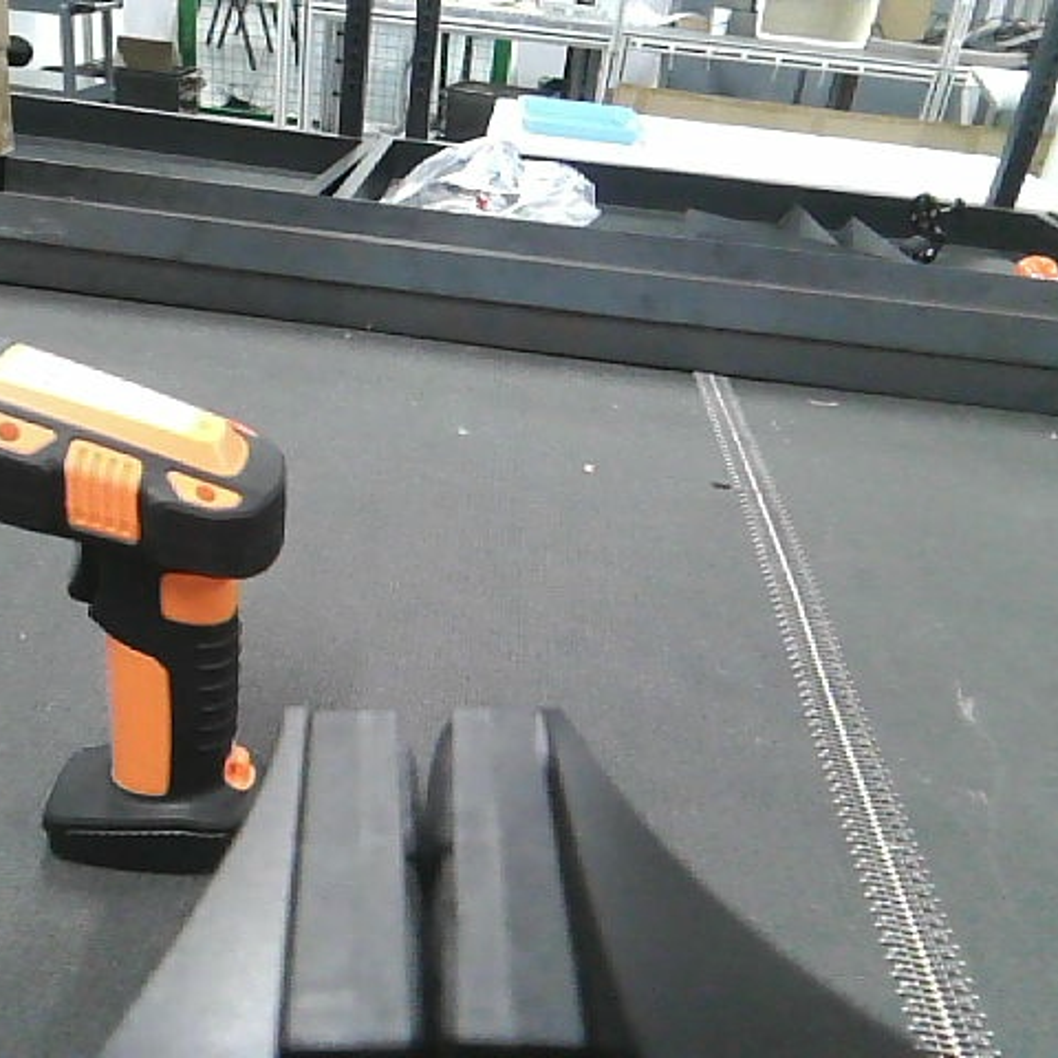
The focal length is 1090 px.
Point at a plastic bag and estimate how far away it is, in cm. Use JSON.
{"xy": [479, 177], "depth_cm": 159.7}
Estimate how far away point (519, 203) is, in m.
1.546
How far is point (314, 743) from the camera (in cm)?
10.7
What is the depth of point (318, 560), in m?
0.600
